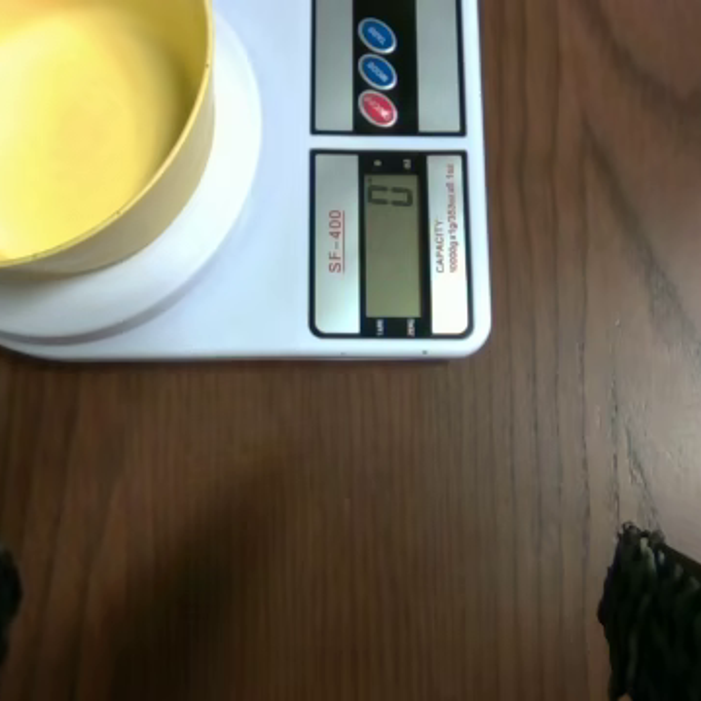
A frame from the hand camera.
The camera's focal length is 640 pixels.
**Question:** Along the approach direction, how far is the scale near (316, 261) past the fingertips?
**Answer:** 5.5 inches

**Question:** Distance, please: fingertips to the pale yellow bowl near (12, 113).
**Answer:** 7.8 inches

